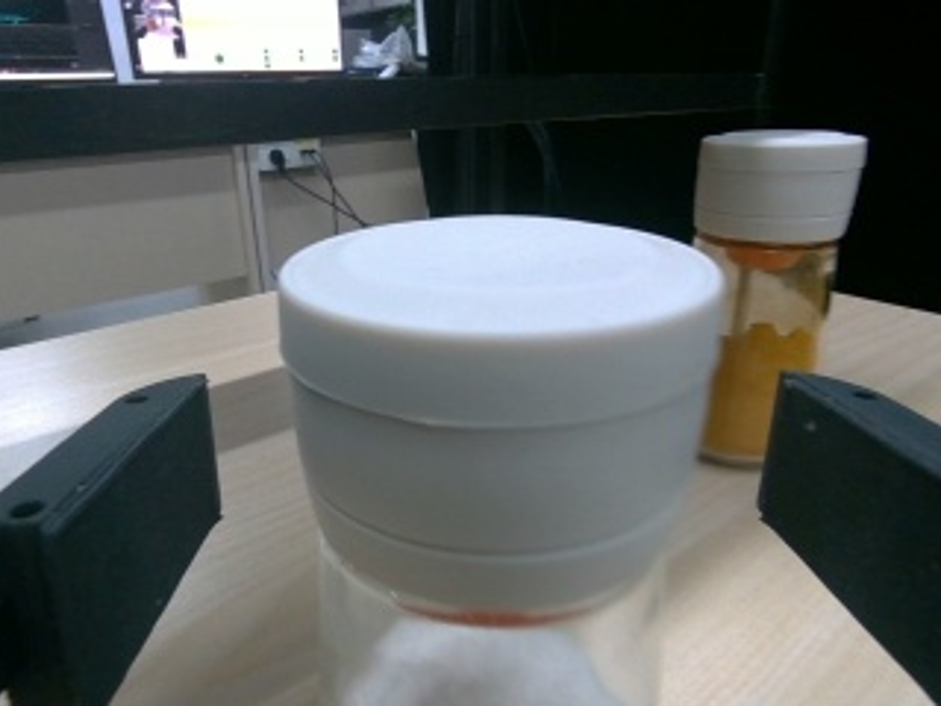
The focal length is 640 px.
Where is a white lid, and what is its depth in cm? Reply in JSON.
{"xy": [777, 175], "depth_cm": 24.5}
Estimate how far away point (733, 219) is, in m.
0.262
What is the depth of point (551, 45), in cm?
131.3
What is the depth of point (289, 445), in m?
0.351
